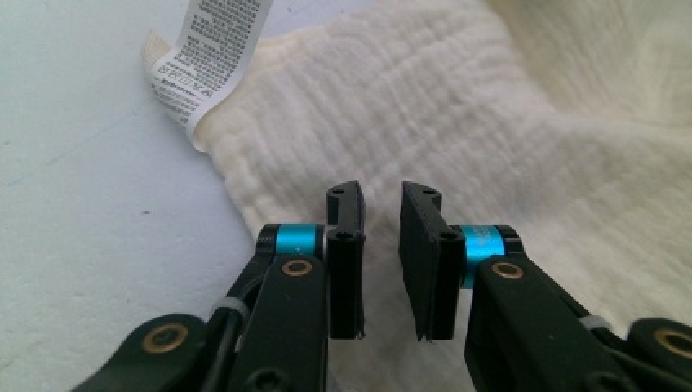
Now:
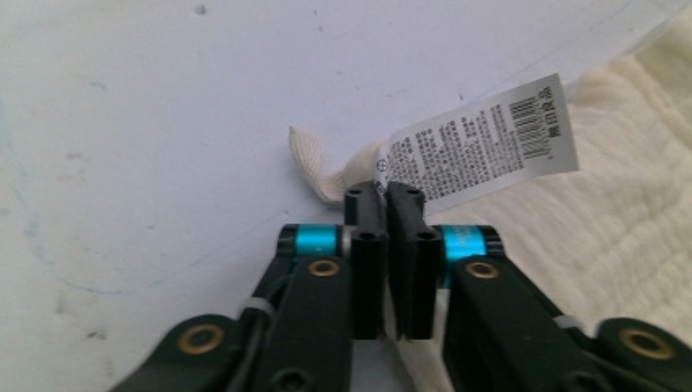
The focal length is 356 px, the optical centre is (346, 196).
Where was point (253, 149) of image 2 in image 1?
[104, 68]
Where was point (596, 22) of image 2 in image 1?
out of view
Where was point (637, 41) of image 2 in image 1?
out of view
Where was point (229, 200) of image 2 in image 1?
[83, 109]
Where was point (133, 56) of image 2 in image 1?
out of view
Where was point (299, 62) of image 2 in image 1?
out of view
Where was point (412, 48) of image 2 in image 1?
out of view
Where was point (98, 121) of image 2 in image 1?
out of view
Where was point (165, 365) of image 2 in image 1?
on the gripper
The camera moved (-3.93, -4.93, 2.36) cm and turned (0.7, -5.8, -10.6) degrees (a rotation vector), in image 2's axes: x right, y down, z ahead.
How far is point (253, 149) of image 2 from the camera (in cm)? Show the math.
In image 1: (104, 68)
Lens distortion: small
Corrected for the turn = (104, 68) rotated by (-0.7, 5.8, 10.6) degrees = (179, 43)
Disparity in y = 43 - 149 = -106 px
Pixels from centre = 43 - 196 = -153 px
Depth = (focal length * move down - pixels from centre * move ahead) / disparity = (356 * (-4.93) - (-153) * 2.36) / (-106) = (-1755.08 - (-361.08)) / (-106) = -1394 / (-106) = 13.2 cm
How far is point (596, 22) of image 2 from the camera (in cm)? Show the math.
In image 1: out of view, so can't triangulate
Estimated depth: about 17.2 cm
